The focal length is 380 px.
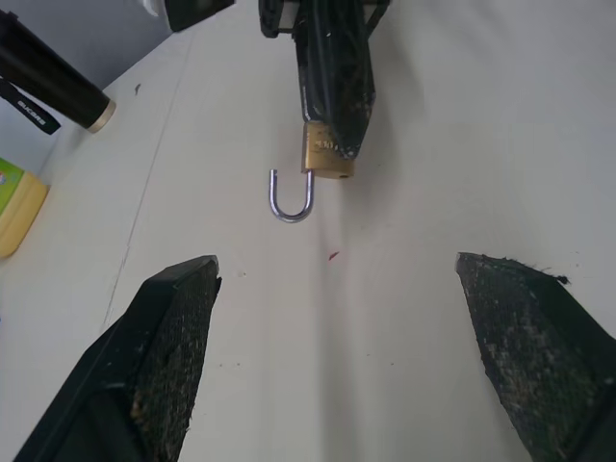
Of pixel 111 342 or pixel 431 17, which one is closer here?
pixel 111 342

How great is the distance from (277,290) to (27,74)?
20.58 inches

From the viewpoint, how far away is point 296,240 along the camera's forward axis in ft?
0.718

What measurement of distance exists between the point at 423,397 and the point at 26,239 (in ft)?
1.940

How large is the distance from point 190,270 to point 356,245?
0.121 meters

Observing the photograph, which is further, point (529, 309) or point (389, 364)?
point (389, 364)

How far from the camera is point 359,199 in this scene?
8.10 inches

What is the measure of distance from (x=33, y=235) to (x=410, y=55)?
1.774 ft

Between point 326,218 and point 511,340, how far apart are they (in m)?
0.144

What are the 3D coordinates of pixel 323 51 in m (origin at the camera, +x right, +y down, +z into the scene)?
(0.006, -0.066, 0.135)

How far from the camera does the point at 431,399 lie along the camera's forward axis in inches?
5.57

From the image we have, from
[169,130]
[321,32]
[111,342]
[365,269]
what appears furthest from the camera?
[169,130]

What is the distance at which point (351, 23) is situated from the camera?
13.6cm

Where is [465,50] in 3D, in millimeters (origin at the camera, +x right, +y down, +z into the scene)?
(86, -102, 207)

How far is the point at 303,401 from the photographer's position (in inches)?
6.80

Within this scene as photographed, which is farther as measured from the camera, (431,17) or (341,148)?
(431,17)

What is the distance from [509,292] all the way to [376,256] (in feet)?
0.349

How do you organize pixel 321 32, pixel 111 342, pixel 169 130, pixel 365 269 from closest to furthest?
pixel 111 342, pixel 321 32, pixel 365 269, pixel 169 130

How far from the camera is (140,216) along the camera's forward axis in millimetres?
353

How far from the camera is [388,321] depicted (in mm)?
166

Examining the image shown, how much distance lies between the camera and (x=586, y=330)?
0.064 metres

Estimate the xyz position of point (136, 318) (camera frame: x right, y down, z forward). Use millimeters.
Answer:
(-30, 14, 67)

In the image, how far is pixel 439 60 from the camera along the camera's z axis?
0.216 metres
